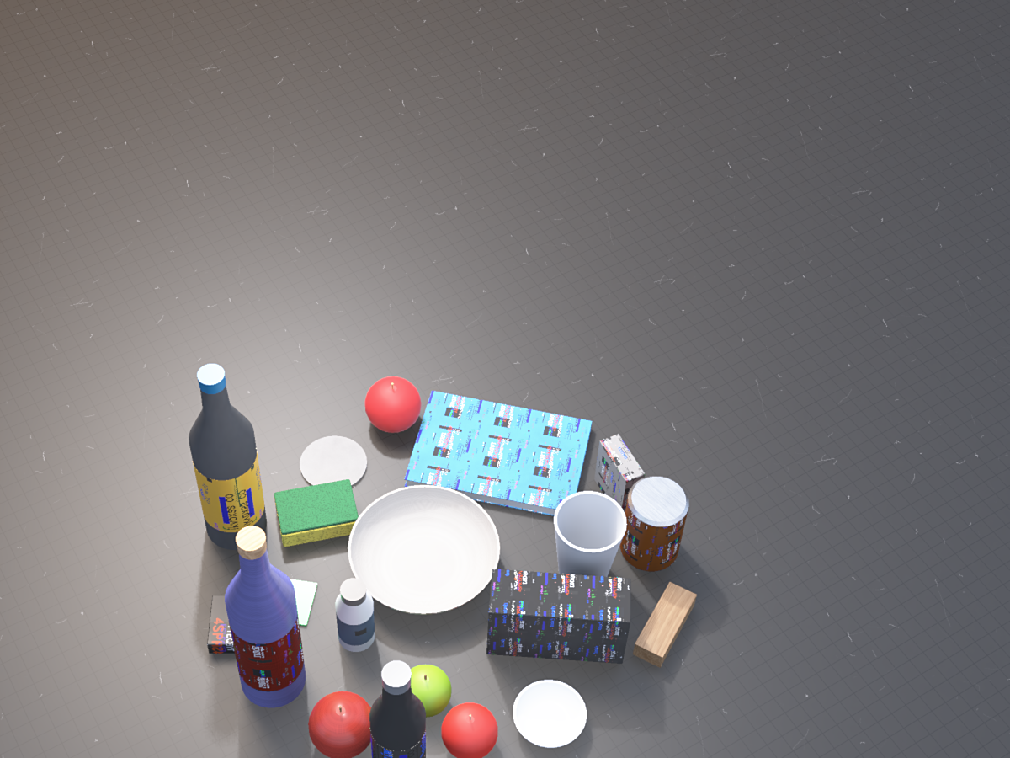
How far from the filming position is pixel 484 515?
6.386ft

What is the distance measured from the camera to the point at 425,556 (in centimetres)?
194.9

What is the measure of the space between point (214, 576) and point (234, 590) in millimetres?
267

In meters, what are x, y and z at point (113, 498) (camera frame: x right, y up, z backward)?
(-0.498, -0.152, -1.991)

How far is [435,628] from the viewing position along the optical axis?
189.0cm

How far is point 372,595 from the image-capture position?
186.6cm

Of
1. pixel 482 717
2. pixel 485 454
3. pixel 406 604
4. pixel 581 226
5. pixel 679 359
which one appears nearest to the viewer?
pixel 482 717

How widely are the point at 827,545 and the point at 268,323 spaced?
81.8cm

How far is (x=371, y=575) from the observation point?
1.92 meters

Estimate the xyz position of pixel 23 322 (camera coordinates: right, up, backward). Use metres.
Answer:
(-0.666, 0.079, -2.168)

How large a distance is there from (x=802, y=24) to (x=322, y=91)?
2.690ft

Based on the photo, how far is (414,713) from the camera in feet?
5.38

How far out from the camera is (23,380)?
6.903 ft

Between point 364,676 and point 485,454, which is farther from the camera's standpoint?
point 485,454

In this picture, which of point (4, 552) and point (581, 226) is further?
point (581, 226)

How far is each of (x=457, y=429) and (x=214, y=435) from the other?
382 millimetres

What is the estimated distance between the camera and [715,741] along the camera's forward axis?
5.943ft
